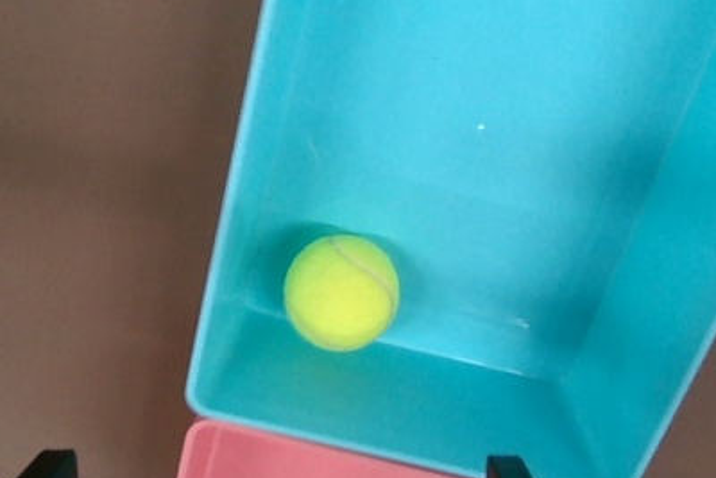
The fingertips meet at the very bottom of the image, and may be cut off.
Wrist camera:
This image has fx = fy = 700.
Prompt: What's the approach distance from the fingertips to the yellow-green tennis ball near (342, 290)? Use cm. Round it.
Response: 22 cm.

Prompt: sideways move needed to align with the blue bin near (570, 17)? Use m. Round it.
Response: 0.15 m right.

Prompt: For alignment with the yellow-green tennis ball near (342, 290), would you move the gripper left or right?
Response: Right.

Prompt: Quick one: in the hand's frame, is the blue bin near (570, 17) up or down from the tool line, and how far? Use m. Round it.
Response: 0.15 m up.

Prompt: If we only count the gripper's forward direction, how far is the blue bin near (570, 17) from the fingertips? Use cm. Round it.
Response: 24 cm.

